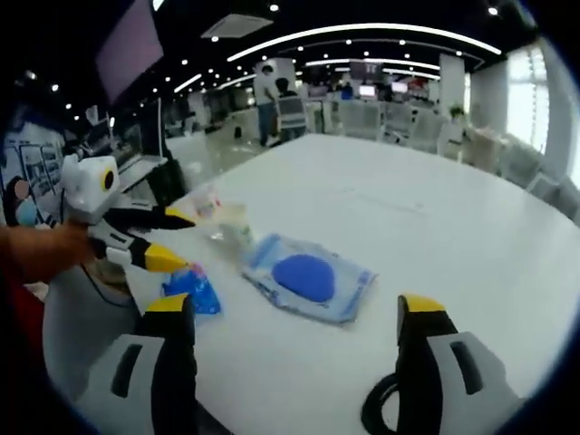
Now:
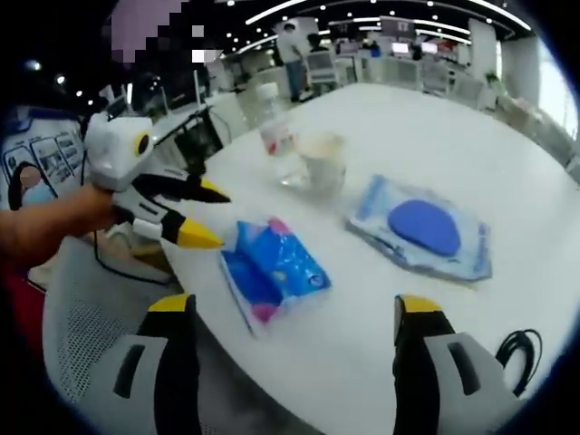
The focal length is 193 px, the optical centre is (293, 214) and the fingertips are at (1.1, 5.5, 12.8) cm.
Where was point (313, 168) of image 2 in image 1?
[223, 229]
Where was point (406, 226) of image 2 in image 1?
[285, 275]
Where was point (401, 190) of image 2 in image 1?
[290, 246]
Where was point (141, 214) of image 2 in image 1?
[112, 243]
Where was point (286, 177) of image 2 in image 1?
[214, 232]
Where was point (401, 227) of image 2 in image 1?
[281, 276]
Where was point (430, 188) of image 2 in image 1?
[319, 244]
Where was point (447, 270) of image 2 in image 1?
[312, 312]
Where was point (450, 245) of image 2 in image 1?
[322, 293]
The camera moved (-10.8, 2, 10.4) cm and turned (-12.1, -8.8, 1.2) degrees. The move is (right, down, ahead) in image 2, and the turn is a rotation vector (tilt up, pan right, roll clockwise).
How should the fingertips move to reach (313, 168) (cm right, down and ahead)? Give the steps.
Match in image 1: (223, 229)
Lens distortion: too large to triangulate
Estimated depth ~ 26.0 cm
Right of the camera ~ 2.7 cm
Down from the camera ~ -6.4 cm
Offset = (right, down, depth) - fingertips = (2.7, -6.4, 26.0) - (1.1, 5.5, 12.8) = (1.6, -11.9, 13.2) cm
Between the fingers? no
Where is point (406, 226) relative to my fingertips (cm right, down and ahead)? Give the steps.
Match in image 1: (285, 275)
Lens distortion: too large to triangulate
Estimated depth ~ 21.7 cm
Right of the camera ~ 14.5 cm
Down from the camera ~ 1.6 cm
Offset = (right, down, depth) - fingertips = (14.5, 1.6, 21.7) - (1.1, 5.5, 12.8) = (13.4, -3.9, 8.9) cm
Between the fingers? no
